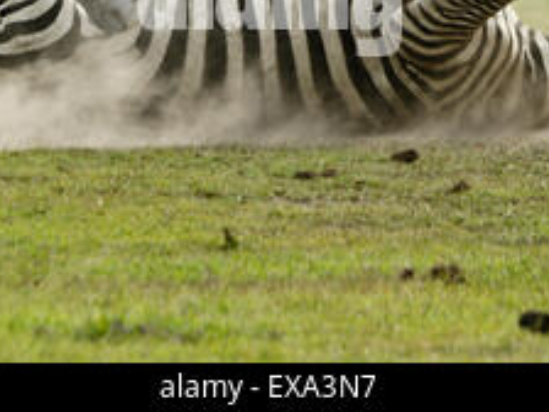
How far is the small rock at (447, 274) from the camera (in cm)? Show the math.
Endpoints: (429, 274), (464, 273)
True span ≈ 12.8 cm
Span in pixels = sqrt((464 - 429)^2 + (274 - 273)^2) = 35 px
Focal length ≈ 3950 px
Distance from the camera = focal length * true span / span in pixels = 3950 * 12.8 / 35 = 1444.6 cm
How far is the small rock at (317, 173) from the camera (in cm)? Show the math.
Endpoints: (292, 176), (337, 173)
True span ≈ 20.9 cm
Span in pixels = sqrt((337 - 292)^2 + (176 - 173)^2) = 45 px
Distance from the camera = focal length * true span / span in pixels = 3950 * 20.9 / 45 = 1834.6 cm
